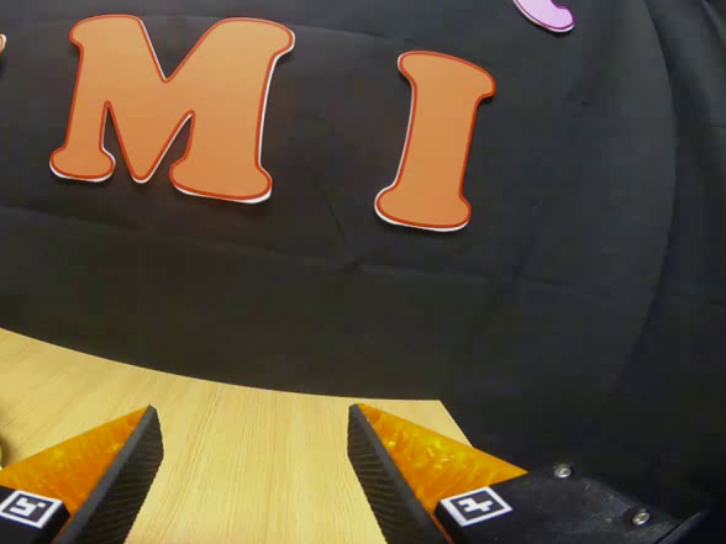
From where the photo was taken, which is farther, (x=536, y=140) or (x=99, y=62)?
(x=536, y=140)

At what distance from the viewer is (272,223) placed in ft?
1.785

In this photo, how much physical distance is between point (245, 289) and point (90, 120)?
0.374 m

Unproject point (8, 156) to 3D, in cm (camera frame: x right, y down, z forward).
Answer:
(-55.3, -20.6, 42.2)

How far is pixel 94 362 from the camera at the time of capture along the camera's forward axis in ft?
1.925

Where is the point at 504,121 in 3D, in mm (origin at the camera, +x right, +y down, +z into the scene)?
(230, -246, 545)

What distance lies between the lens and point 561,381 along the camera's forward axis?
74.3 centimetres

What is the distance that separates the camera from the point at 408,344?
665mm

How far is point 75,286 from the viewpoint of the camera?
0.536 metres

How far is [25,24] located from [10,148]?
26.1cm

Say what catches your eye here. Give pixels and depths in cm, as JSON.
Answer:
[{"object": "bench", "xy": [246, 448], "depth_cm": 50.4}]

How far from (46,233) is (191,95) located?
1.155 feet

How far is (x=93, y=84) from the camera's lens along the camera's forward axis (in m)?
0.414

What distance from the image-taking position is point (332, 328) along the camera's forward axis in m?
0.632

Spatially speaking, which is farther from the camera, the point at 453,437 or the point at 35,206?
the point at 453,437

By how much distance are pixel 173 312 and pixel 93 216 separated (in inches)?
8.54

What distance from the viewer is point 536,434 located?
2.595 feet

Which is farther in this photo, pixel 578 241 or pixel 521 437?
pixel 521 437
